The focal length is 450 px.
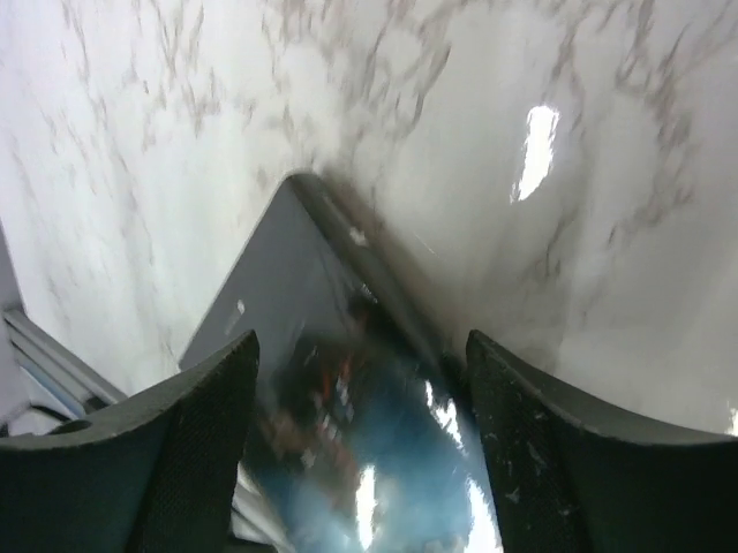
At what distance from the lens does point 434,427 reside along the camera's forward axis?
0.150 m

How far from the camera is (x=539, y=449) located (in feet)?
0.286

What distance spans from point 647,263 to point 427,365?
2.79 inches

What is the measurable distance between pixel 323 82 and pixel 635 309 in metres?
0.128

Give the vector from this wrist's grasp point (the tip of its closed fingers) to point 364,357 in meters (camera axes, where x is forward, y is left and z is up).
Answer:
(0.010, -0.001, -0.007)

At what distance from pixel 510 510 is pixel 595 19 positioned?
0.122 meters

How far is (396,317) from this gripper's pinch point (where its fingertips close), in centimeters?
1.4

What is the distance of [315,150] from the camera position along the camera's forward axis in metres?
0.176

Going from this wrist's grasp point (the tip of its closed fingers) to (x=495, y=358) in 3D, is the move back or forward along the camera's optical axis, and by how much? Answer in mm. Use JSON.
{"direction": "back", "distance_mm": 33}

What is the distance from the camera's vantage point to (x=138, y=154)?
0.829 feet

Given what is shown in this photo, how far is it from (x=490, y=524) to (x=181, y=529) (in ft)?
0.348

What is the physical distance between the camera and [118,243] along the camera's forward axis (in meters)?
0.301

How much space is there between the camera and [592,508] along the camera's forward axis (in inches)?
2.63

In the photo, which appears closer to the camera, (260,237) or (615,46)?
(615,46)

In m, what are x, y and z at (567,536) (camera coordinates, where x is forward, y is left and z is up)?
(0.076, -0.034, -0.044)

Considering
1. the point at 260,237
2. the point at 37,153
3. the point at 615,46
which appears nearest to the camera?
the point at 615,46

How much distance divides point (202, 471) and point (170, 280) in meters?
0.199

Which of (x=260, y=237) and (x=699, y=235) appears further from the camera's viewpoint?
(x=260, y=237)

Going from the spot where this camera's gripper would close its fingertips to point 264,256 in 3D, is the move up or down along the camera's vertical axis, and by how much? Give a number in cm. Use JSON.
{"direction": "up", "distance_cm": 2.9}

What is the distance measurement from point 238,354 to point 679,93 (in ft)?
0.424

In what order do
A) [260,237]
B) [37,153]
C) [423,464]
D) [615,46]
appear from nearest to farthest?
[615,46] < [423,464] < [260,237] < [37,153]

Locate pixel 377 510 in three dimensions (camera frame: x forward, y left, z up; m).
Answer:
(0.181, -0.004, -0.094)

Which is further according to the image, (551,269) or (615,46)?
(551,269)

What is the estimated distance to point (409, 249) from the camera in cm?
16.3

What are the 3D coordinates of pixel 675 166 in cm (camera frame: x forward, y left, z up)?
(11.0, -7.6, 2.7)

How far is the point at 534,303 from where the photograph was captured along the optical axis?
5.57 inches

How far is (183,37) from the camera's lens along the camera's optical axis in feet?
0.665
